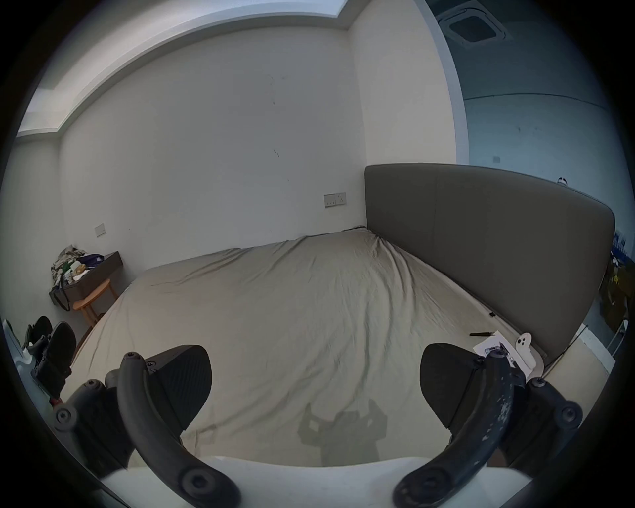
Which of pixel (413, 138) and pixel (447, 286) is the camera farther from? pixel (413, 138)
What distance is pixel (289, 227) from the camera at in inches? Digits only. 54.5
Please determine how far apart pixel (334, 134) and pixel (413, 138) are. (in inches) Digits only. 24.0
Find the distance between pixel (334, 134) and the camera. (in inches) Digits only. 46.6
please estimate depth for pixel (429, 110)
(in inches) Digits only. 24.0
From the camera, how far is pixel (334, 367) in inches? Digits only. 17.9
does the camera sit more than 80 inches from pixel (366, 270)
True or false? False.
